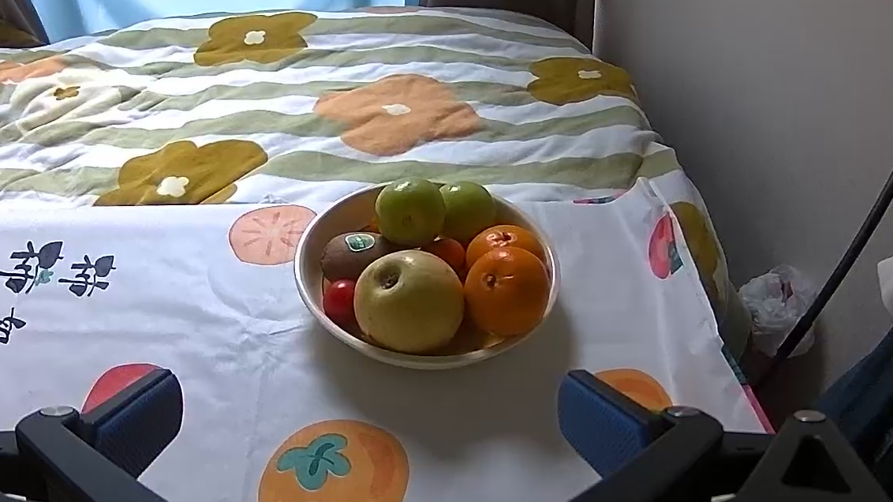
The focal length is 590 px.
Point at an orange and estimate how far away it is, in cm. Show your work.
Pixel: (508, 282)
Opposite edges: (507, 248), (507, 336)
Apparent size = 336 - 248 = 88 px
True size ≈ 5.7 cm
Depth = focal length * true size / apparent size = 590 * 5.7 / 88 = 38.2 cm
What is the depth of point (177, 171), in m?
0.90
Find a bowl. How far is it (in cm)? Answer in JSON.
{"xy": [355, 211], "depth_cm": 48.9}
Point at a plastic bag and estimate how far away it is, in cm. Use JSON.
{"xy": [775, 297], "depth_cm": 76.0}
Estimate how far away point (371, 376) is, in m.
0.39
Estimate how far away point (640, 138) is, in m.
0.89
